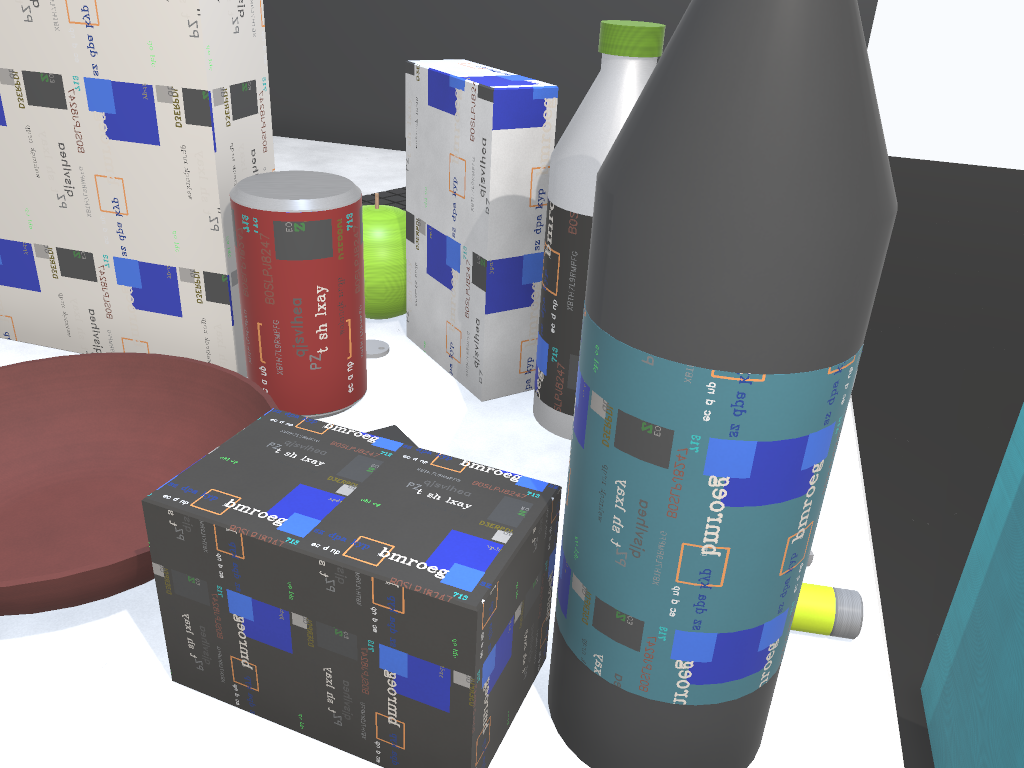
The distance from the camera to the box @ (x=477, y=219) is 0.467 m.
The depth of the point at (x=549, y=591) is 0.309 m.
The Euclidean distance from the box @ (x=477, y=219) to the point at (x=133, y=85) measures 0.187 m.
Between the can @ (x=302, y=288) and the point at (x=673, y=527), the distance is 0.268 m.
Along the camera's viewing axis, the can @ (x=302, y=288) is 0.440 m out.
Of the point at (x=446, y=600) and the point at (x=133, y=85), the shallower in depth is the point at (x=446, y=600).
The estimated depth of the point at (x=809, y=40) from the camera is 0.192 m.
